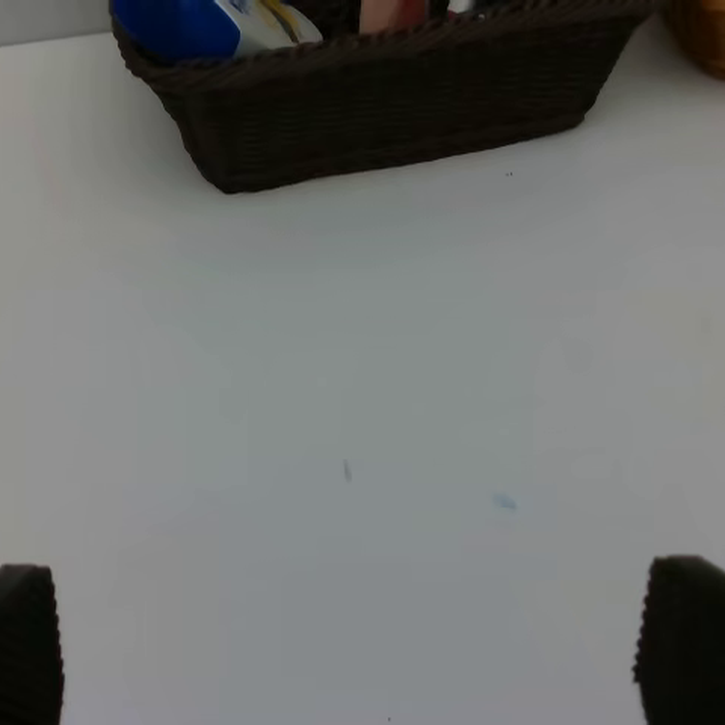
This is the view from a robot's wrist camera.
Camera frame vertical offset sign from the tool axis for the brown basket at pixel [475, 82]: up
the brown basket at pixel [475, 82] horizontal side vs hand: right
